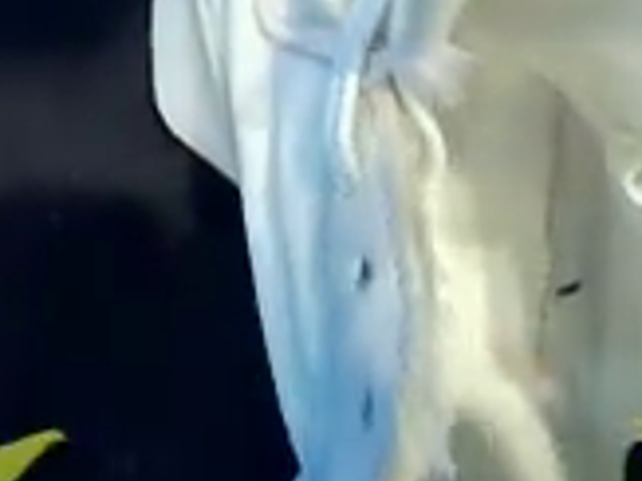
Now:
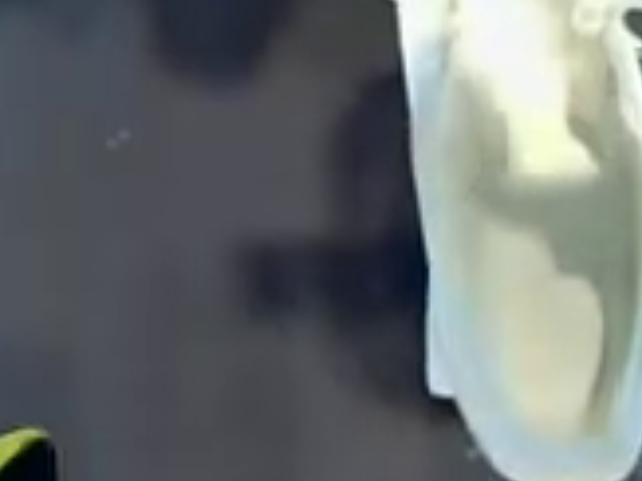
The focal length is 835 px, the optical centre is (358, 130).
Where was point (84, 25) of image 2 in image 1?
out of view
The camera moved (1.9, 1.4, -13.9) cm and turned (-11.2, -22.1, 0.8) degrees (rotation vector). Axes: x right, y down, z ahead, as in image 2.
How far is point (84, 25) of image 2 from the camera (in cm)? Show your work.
In image 1: out of view, so can't triangulate
Depth: about 36.7 cm
